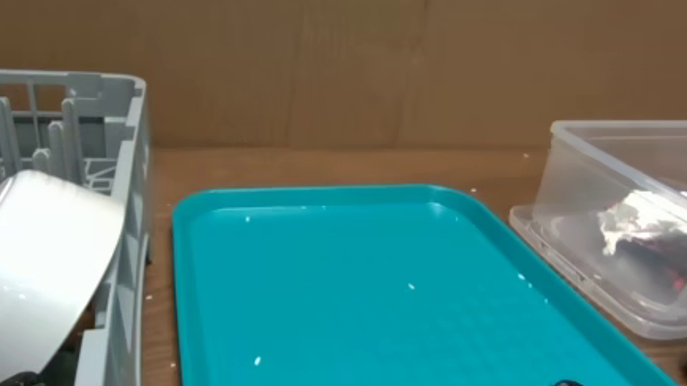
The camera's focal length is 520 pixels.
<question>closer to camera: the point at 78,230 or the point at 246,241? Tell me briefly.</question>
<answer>The point at 78,230 is nearer.</answer>
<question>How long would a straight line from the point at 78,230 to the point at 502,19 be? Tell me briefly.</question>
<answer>Estimated: 567 mm.</answer>
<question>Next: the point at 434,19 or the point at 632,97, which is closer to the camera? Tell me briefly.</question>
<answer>I'd say the point at 434,19.</answer>
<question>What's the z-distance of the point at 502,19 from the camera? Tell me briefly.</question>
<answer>Roughly 640 mm.</answer>
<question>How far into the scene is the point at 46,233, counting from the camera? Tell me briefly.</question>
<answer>Its depth is about 208 mm.</answer>
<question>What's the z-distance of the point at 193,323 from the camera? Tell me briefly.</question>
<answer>Depth: 331 mm.</answer>
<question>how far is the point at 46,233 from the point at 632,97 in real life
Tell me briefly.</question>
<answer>777 mm or so.</answer>
